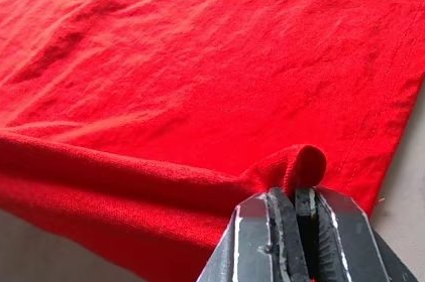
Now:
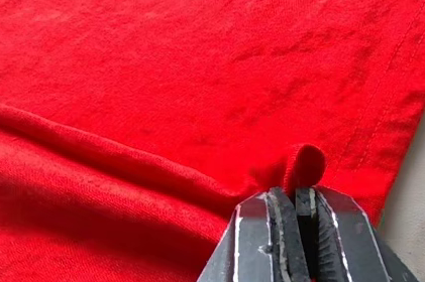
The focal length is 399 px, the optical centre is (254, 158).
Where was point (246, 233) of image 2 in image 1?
on the gripper
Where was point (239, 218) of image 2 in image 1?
on the gripper
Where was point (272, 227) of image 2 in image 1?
on the gripper
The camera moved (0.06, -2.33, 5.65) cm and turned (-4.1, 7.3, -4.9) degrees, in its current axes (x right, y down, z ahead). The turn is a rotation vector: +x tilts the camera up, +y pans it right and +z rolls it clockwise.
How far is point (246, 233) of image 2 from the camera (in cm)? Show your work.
In image 1: it moves with the camera, so can't triangulate
Estimated depth ≈ 7.4 cm
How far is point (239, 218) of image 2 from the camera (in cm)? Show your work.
In image 1: it moves with the camera, so can't triangulate
Estimated depth ≈ 7.8 cm
